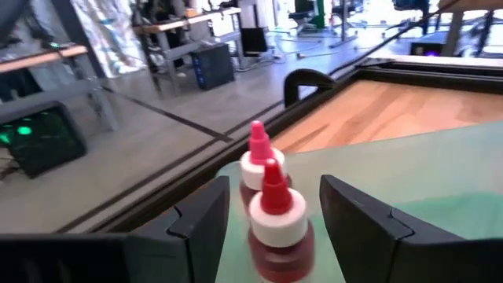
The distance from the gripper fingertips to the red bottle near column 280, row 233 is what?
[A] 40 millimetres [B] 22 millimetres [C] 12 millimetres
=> [B] 22 millimetres
